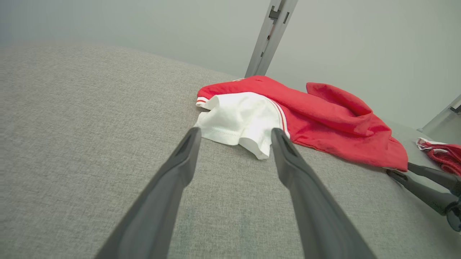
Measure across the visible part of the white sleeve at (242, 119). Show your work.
Actual size ≈ 6.8 cm
Opposite edges: (233, 145), (253, 92)
Apparent size = √((253 − 233)² + (145 − 92)²) = 57 px
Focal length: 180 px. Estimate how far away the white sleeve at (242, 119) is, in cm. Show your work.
Distance from the camera = focal length × actual size / apparent size = 180 × 6.8 / 57 = 21.5 cm
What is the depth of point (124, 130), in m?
0.188
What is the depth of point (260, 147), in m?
0.192
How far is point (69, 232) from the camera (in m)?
0.116
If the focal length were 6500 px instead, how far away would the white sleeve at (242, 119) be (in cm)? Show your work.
Distance from the camera = focal length × actual size / apparent size = 6500 × 6.8 / 57 = 775.4 cm
